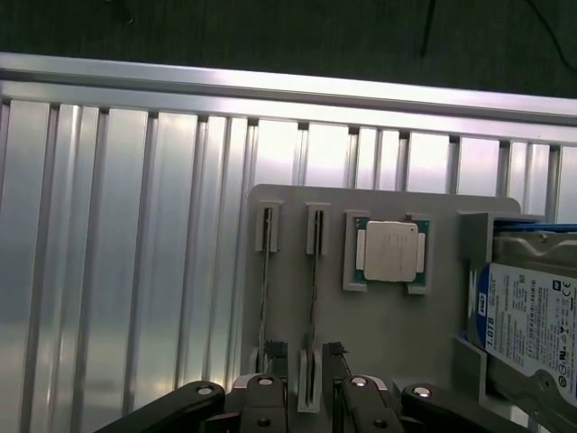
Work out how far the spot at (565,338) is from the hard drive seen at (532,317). 2.4 centimeters
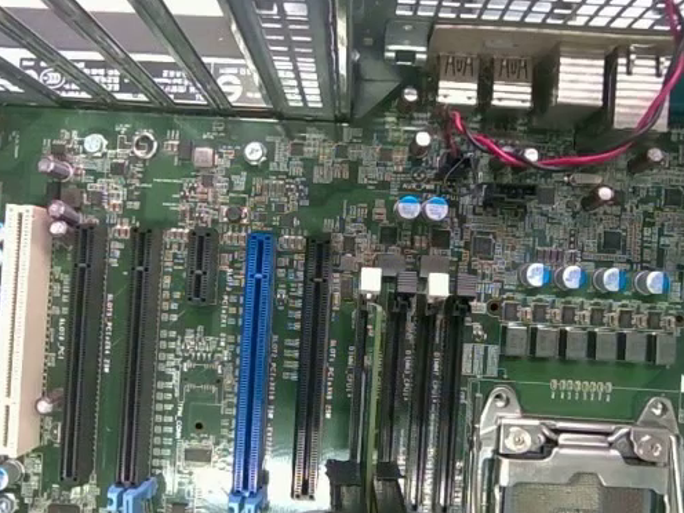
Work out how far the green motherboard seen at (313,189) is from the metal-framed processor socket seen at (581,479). 13.9 centimeters
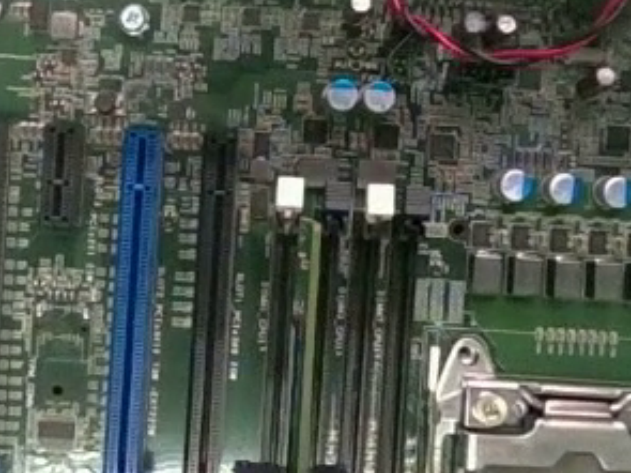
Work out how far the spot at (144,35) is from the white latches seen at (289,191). 5.9 centimeters
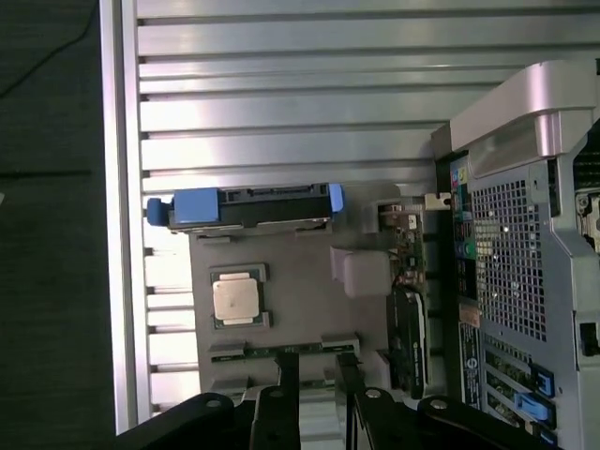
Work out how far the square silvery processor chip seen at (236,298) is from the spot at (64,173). 116.5 centimeters
